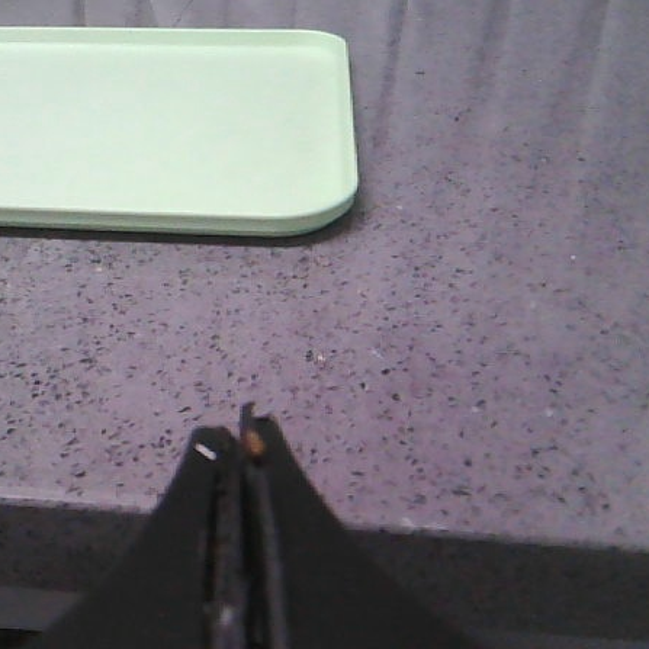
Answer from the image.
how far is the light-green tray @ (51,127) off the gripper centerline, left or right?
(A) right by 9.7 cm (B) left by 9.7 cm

B

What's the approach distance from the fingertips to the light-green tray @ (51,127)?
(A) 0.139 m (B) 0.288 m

B

